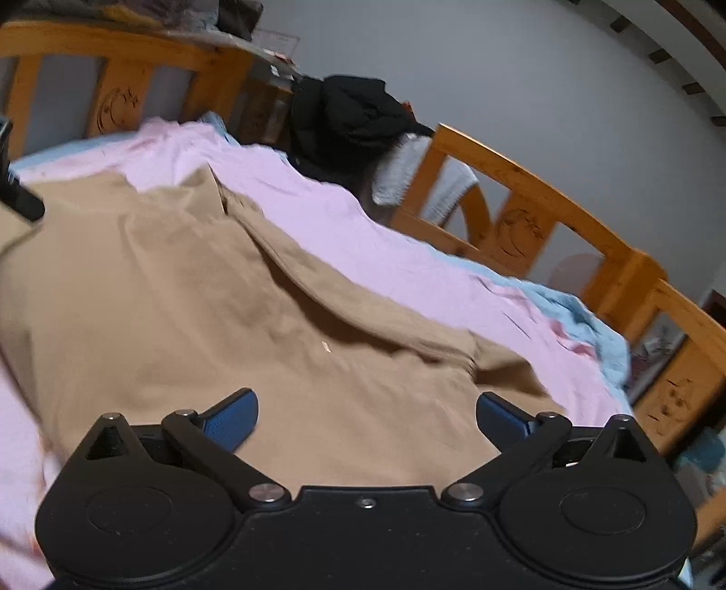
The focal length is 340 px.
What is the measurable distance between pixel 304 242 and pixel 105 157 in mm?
336

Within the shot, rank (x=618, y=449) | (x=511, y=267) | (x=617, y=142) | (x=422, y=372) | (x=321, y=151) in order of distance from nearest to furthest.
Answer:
(x=618, y=449)
(x=422, y=372)
(x=511, y=267)
(x=321, y=151)
(x=617, y=142)

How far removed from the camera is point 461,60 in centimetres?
159.6

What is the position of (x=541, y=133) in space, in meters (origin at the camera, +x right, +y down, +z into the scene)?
(1.055, -1.079, 1.662)

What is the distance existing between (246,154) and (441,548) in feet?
2.12

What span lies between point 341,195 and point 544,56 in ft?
6.52

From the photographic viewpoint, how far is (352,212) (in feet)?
1.83

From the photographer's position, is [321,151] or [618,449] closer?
[618,449]

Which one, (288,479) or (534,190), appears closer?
(288,479)

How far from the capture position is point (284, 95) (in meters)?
0.88

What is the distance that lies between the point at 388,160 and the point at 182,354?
0.91 m

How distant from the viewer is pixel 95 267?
17.9 centimetres

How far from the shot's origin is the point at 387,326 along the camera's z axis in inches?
9.75

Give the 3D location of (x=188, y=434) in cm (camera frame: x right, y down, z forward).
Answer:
(-4.3, 3.0, 7.1)

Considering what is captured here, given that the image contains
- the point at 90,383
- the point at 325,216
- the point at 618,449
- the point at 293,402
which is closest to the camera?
the point at 618,449

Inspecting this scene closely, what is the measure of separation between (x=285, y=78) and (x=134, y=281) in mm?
852

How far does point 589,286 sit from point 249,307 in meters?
0.68

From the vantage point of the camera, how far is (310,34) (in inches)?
66.81

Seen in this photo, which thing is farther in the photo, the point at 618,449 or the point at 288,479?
the point at 288,479

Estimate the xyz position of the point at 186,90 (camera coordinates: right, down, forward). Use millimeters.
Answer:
(-390, -480, 545)

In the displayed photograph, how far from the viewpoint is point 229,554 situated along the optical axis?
0.04m

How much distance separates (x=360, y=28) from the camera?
5.341 ft

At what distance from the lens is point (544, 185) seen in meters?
0.57
